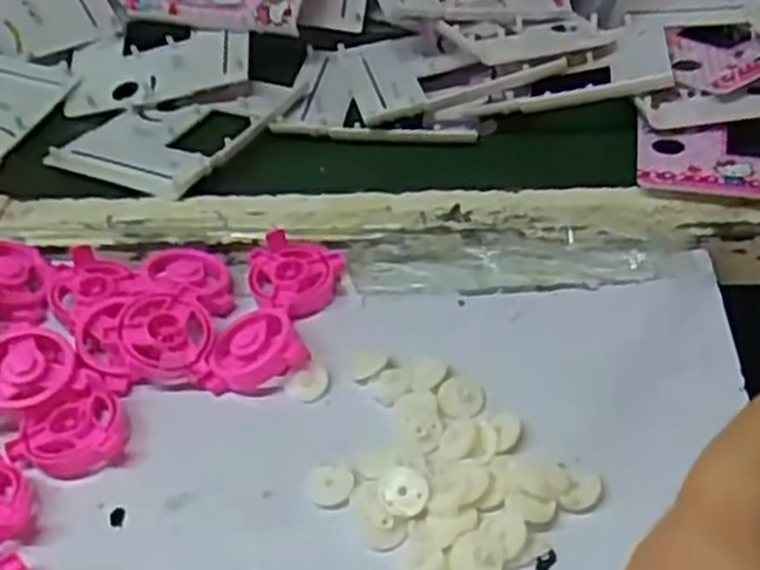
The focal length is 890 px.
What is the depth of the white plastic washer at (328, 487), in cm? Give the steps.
Edges: (306, 486), (354, 486)
Physical span ≈ 2.3 cm
Span in pixels = 354 - 306 = 48 px
Distance = focal length × physical span / span in pixels = 890 × 2.3 / 48 = 42.6 cm
